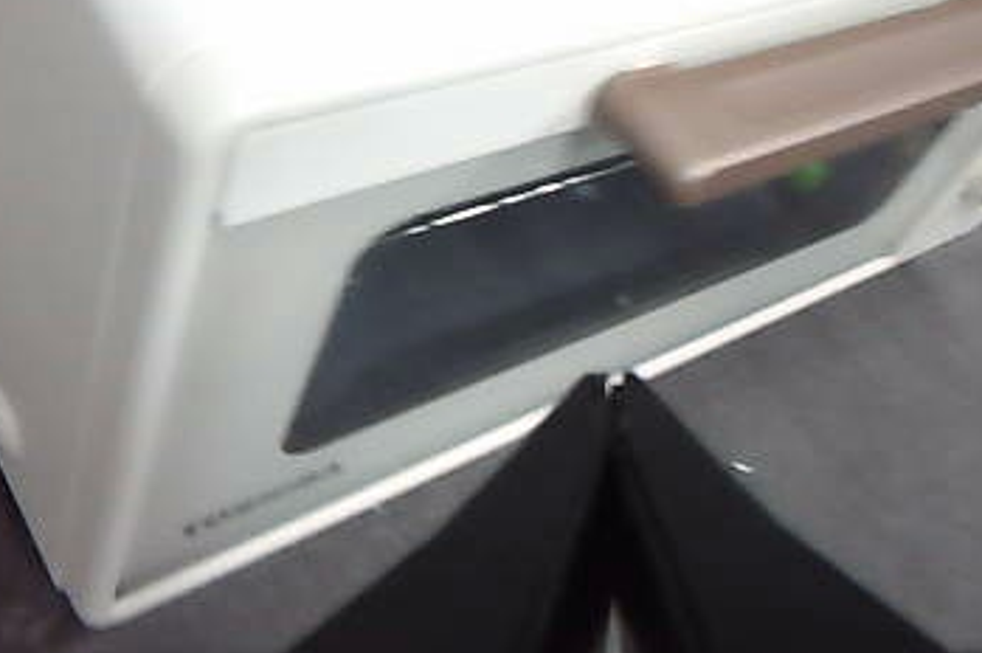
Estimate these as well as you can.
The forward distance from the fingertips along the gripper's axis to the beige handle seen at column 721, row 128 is 0.12 m.
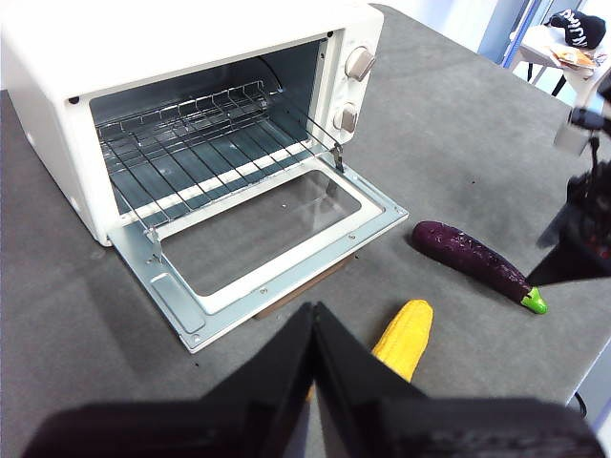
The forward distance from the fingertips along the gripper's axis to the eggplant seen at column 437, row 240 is 0.37 m.
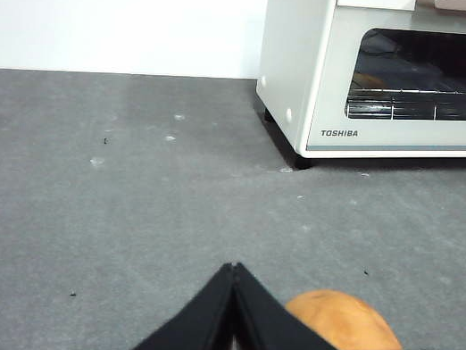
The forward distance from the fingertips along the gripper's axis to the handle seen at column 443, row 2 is 0.28 m.
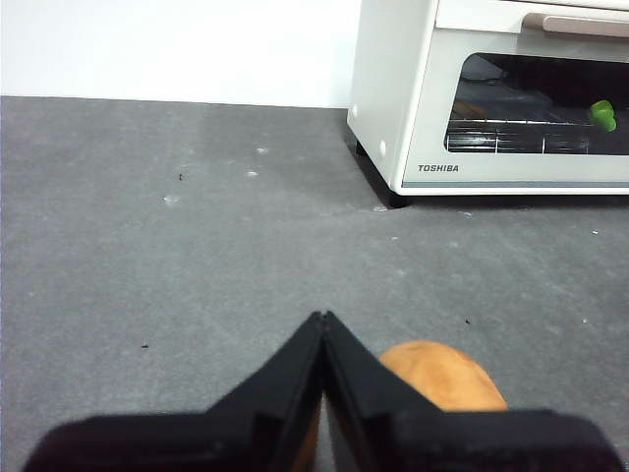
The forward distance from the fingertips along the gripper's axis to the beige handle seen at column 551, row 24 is 0.28 m.
